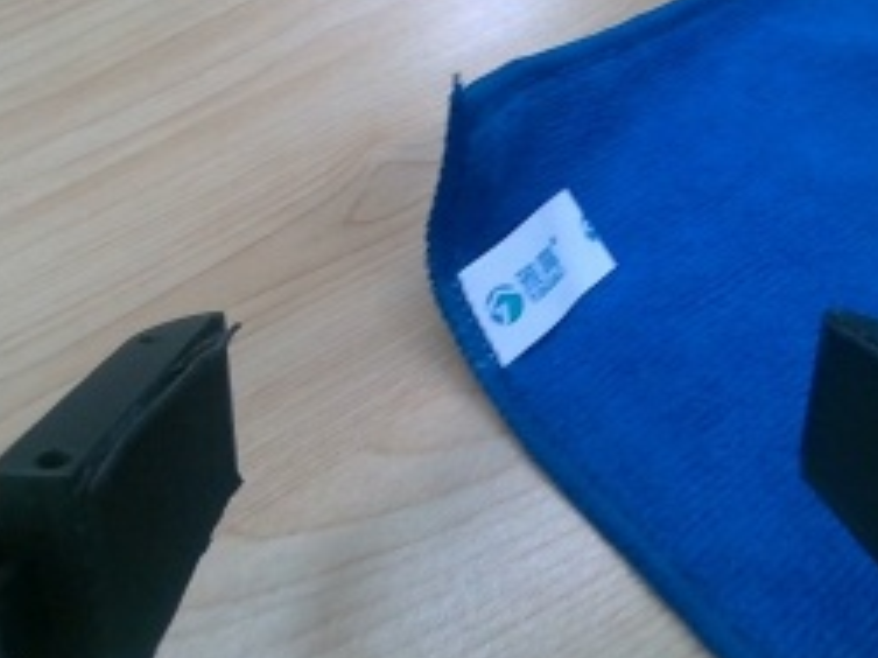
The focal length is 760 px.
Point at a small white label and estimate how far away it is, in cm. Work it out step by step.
Location: (526, 281)
Endpoints: (505, 240), (564, 314)
Size in the image = √((564 − 505)² + (314 − 240)²) = 95 px
Actual size ≈ 2.0 cm
Depth = focal length × actual size ÷ size in the image = 760 × 2.0 ÷ 95 = 16.0 cm
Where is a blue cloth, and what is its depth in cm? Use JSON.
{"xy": [865, 134], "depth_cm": 18.1}
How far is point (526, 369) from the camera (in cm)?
15.4
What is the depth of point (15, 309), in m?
0.170
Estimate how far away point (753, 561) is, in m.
0.133
